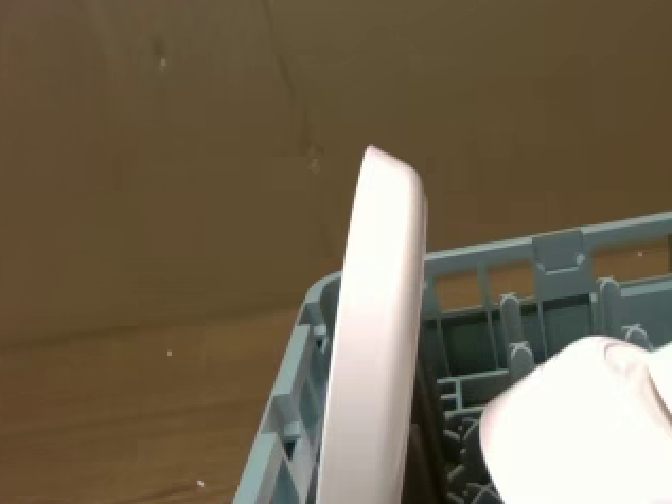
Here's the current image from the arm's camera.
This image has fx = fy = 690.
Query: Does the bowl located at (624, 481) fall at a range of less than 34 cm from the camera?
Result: Yes
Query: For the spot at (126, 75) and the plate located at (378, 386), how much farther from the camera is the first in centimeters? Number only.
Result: 42.8
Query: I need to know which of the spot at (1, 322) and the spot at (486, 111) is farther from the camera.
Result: spot at (1, 322)
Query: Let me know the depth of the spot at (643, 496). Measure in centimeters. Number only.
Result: 19.3
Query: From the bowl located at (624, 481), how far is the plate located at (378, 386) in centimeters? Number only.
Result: 8.5
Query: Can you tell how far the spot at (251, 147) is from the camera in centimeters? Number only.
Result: 61.4
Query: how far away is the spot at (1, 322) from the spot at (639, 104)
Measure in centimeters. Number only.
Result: 64.4
